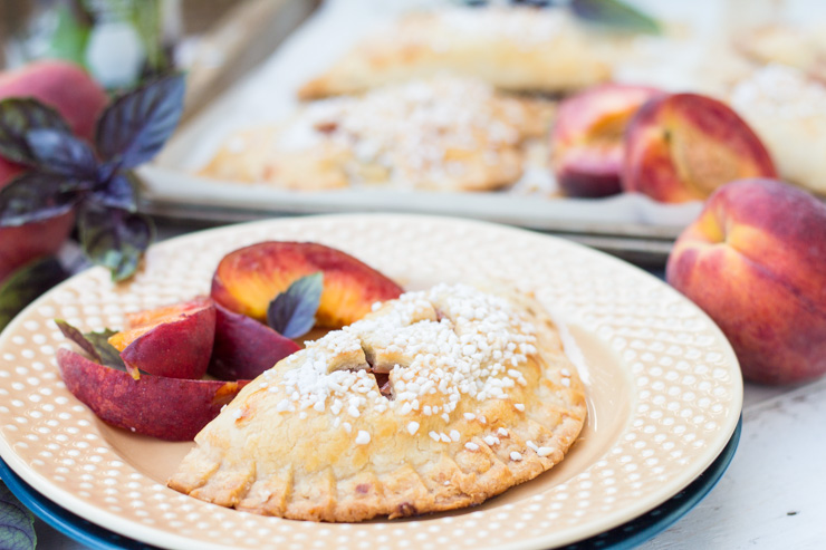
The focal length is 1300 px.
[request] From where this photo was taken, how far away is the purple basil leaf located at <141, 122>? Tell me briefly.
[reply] Looks like 20.5 in.
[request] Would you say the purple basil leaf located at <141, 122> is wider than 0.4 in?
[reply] yes
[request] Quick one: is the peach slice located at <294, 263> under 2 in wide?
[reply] yes
